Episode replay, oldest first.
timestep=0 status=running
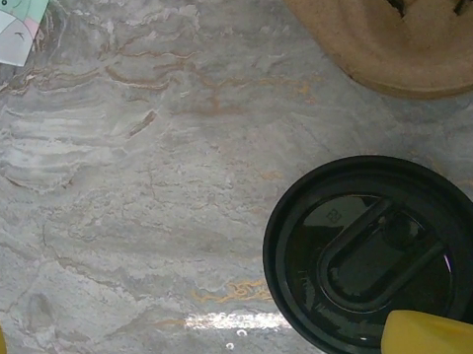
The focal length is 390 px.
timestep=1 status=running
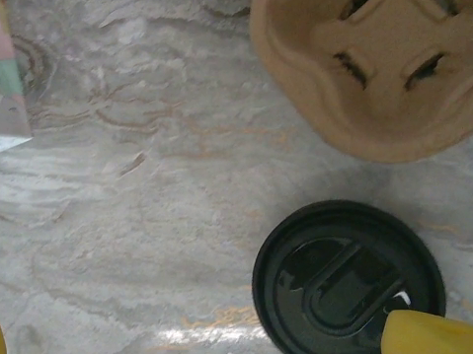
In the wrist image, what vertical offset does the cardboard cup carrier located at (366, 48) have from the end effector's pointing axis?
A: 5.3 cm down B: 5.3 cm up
B
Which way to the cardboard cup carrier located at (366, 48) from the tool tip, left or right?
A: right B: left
A
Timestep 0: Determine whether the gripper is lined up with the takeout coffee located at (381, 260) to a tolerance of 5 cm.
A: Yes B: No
B
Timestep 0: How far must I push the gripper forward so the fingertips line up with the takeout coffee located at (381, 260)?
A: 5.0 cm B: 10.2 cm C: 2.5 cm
A
